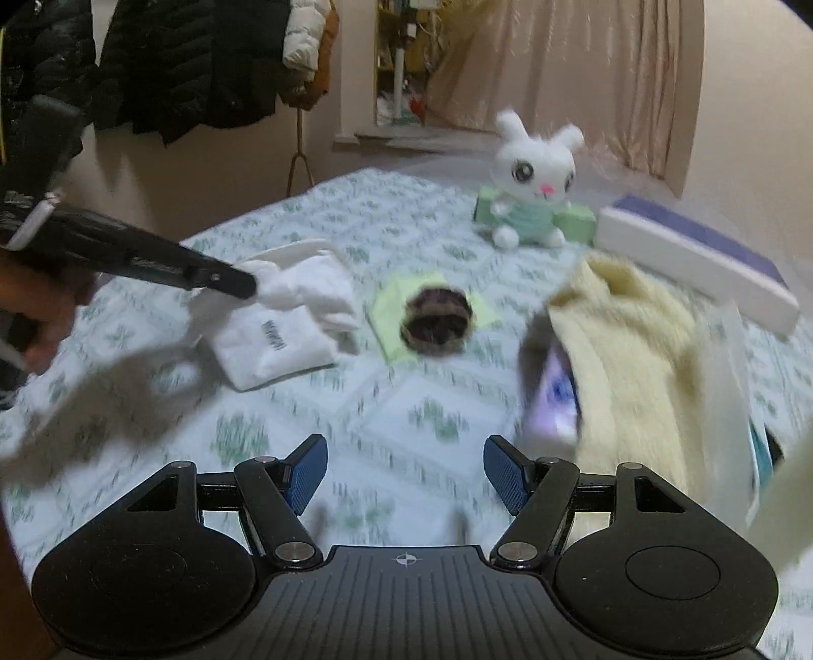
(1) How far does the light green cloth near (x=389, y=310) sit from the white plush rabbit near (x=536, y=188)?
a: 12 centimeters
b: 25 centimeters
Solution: b
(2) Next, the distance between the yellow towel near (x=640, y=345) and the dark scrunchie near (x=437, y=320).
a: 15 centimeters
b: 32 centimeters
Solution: a
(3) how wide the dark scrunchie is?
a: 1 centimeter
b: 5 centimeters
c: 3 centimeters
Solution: b
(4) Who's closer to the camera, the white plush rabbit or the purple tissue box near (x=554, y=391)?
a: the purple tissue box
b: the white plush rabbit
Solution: a
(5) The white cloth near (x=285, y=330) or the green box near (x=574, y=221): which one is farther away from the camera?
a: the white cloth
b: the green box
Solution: b
